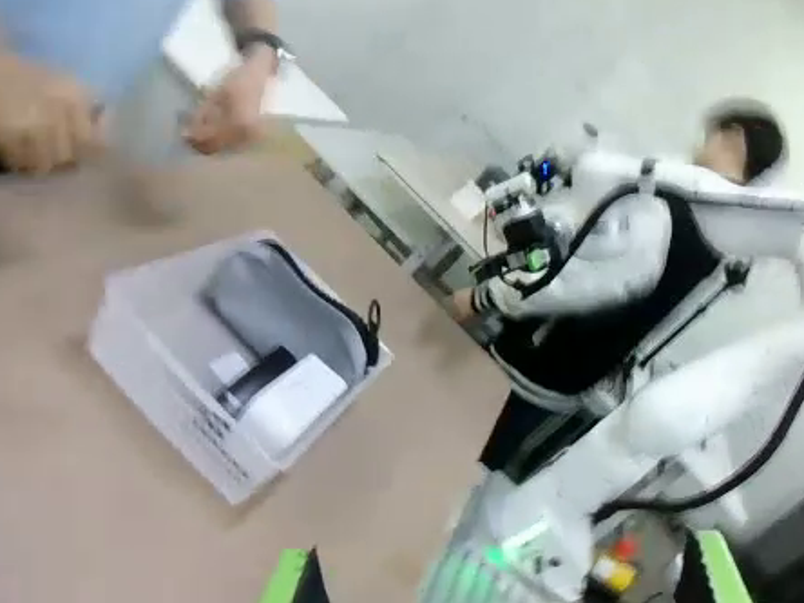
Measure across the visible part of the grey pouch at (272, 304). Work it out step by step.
Actual size ~ 20.0 cm
Edges: (216, 271), (375, 365)
Size in pixels = sqrt((375 - 216)**2 + (365 - 271)**2) = 185 px
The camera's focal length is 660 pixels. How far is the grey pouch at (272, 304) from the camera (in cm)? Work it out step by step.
Depth = focal length * actual size / size in pixels = 660 * 20.0 / 185 = 71.4 cm
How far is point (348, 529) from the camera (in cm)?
60.5
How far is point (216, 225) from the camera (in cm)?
79.7
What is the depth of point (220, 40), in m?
1.285
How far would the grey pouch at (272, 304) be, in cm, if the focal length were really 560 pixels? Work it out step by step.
Depth = focal length * actual size / size in pixels = 560 * 20.0 / 185 = 60.5 cm
